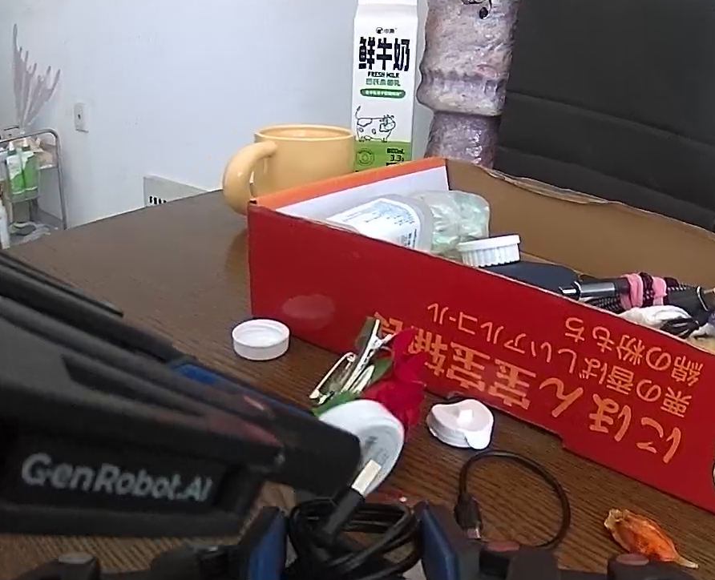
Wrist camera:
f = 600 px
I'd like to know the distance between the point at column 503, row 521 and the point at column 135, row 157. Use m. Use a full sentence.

The Euclidean distance from the point at column 503, row 521 to the point at column 135, row 157 measures 1.431 m.

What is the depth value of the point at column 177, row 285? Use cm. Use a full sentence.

In this image, the depth of the point at column 177, row 285 is roughly 39.7 cm.

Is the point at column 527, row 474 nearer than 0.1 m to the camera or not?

No

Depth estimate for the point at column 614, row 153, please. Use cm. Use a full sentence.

Looking through the camera, the point at column 614, row 153 is about 56.5 cm away.

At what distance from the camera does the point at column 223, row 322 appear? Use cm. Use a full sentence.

The camera is separated from the point at column 223, row 322 by 35.0 cm.

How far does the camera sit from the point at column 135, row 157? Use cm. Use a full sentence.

The estimated depth of the point at column 135, row 157 from the camera is 142.6 cm.

